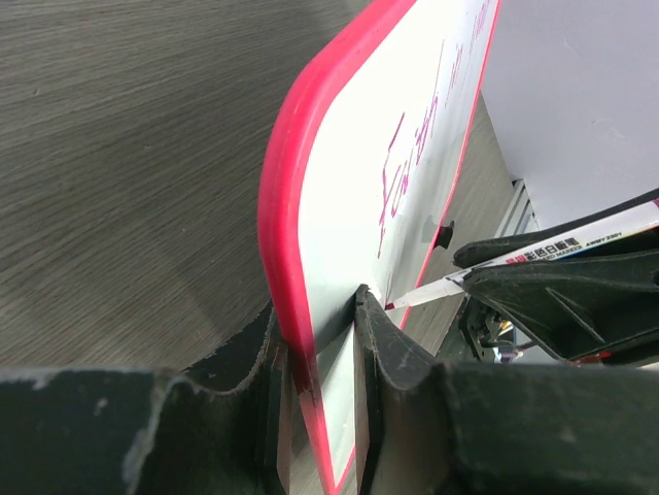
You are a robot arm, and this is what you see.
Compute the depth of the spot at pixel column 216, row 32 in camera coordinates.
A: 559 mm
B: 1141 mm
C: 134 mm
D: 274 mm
D
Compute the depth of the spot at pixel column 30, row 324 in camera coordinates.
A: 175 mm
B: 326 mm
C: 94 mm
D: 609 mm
A
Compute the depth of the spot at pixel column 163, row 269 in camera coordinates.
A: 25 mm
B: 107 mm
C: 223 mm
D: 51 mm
C
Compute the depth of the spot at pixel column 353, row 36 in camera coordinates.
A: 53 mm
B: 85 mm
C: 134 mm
B
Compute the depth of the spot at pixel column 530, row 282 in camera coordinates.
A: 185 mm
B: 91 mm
A
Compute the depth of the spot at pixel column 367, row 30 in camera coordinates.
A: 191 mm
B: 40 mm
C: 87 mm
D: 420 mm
C
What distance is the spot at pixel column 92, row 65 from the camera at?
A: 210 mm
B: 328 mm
A
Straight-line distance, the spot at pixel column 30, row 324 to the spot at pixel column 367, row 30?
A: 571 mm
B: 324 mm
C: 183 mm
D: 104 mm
C
